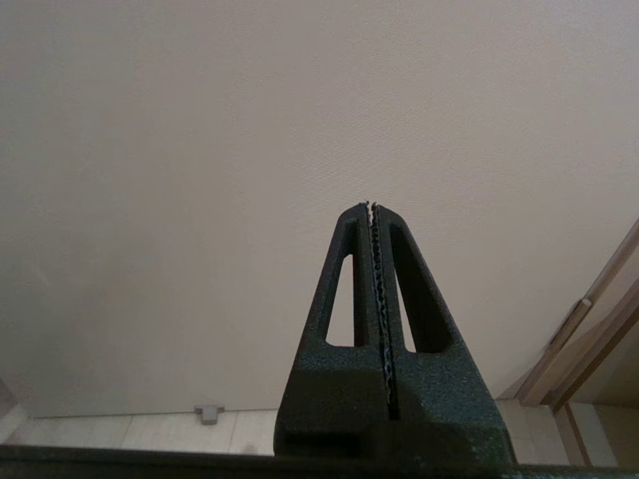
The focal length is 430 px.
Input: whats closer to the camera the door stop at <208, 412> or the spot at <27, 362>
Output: Pretty sure it's the spot at <27, 362>.
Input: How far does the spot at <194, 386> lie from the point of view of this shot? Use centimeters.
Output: The spot at <194, 386> sits about 56.6 centimeters away.
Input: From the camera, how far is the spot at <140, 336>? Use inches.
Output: Around 19.2 inches.
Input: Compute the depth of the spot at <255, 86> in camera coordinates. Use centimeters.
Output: About 30.2 centimeters from the camera.
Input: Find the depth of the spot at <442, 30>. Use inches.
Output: Approximately 11.2 inches.
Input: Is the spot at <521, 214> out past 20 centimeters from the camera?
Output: yep
